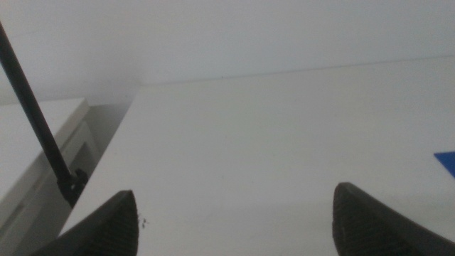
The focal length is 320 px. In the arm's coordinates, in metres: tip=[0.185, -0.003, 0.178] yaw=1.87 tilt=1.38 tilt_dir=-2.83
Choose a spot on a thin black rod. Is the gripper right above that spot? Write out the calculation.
Thin black rod: at (35, 121)
Going straight down, the gripper lands: below the image
Gap right in the image ≈ -0.282 m
Gap up in the image ≈ 0.305 m
Image right, in the arm's axes = (cos(yaw), sin(yaw)) = (cos(1.87), sin(1.87)) = (-0.295, 0.956)
Image up, in the arm's axes = (-sin(yaw), cos(yaw)) = (-0.956, -0.295)
Move = gap right · image right + gap up · image up = -0.282 · (-0.295, 0.956) + 0.305 · (-0.956, -0.295) = (-0.208, -0.360) m
Target = tip + move = (0.185, -0.003) + (-0.208, -0.360) = (-0.023, -0.363) m
Length of the move = √((-0.208)² + (-0.360)²) = 0.416 m
Lined up (within 0.02 m)? 0.416 ≥ 0.02, so no
